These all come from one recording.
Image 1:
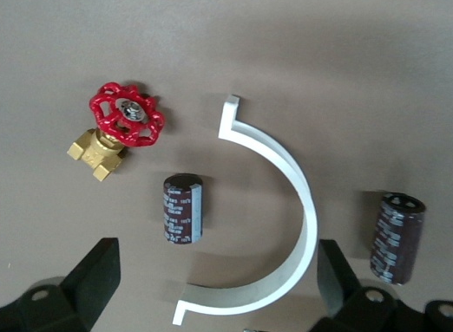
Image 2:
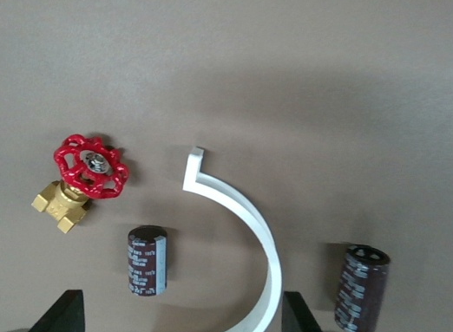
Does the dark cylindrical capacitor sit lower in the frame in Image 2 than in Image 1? yes
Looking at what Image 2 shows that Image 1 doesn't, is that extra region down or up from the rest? up
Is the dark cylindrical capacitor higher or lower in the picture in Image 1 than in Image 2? higher
